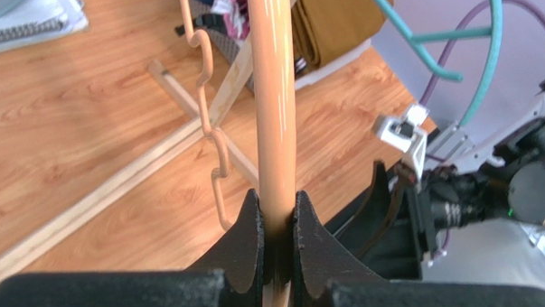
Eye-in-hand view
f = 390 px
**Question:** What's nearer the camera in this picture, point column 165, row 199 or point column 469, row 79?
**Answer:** Point column 165, row 199.

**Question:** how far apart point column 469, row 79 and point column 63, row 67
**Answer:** 755 millimetres.

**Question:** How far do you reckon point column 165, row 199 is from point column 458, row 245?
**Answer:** 547 millimetres.

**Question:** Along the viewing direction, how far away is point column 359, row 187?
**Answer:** 702 millimetres.

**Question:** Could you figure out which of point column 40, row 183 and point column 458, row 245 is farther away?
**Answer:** Point column 458, row 245.

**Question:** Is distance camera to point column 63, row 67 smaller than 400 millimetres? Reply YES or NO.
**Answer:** NO.

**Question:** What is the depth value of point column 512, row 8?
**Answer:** 692 millimetres.

